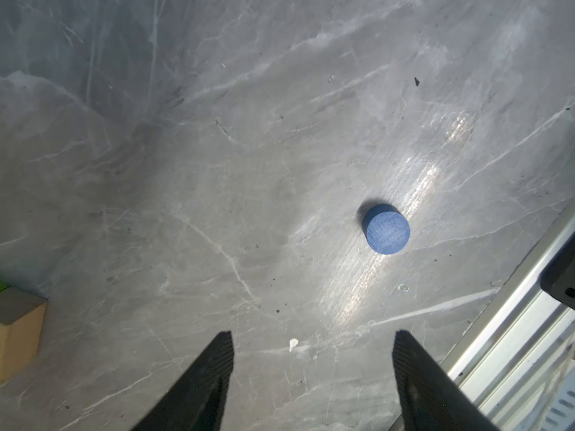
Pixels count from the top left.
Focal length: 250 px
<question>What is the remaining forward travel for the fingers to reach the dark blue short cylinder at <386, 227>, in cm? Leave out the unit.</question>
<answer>8.4</answer>
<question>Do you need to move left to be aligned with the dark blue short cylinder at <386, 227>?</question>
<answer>Nope</answer>
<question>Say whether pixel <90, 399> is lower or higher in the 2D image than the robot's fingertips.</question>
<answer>Lower</answer>
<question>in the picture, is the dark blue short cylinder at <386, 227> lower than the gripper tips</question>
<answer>Nope</answer>
